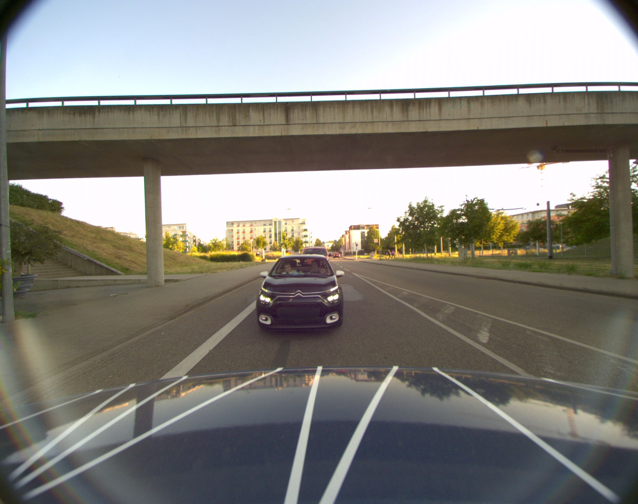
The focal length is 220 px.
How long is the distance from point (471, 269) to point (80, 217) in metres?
33.6

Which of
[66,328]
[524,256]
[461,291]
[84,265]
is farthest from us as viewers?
[524,256]

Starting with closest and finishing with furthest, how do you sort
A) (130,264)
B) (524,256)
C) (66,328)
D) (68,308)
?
(66,328), (68,308), (130,264), (524,256)

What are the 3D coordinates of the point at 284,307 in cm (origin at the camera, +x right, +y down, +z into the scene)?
(-60, 90, 380)

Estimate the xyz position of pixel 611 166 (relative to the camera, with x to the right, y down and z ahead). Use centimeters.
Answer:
(1295, -393, 998)

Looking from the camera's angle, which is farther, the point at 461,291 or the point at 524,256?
the point at 524,256

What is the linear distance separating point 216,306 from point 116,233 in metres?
24.5

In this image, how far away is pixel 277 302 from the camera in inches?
154

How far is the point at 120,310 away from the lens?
6.24 m

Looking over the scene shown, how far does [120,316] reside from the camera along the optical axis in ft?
18.9

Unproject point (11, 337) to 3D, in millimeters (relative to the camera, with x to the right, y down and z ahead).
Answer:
(-6142, 1649, 4456)

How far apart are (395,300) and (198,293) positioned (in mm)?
7215

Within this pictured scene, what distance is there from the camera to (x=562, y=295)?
25.7 ft

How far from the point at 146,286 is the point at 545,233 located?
40588mm

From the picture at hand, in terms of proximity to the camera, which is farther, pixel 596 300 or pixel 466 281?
pixel 466 281

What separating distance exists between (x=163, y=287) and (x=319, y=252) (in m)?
9.43

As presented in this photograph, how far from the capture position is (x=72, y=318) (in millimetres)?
5653

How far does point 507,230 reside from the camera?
1800 inches

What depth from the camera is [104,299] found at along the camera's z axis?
7930mm

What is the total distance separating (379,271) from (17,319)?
17470 millimetres

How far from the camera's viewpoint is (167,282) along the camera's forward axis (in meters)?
11.3

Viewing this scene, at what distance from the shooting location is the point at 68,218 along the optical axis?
67.4 ft

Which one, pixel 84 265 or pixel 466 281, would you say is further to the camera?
pixel 84 265
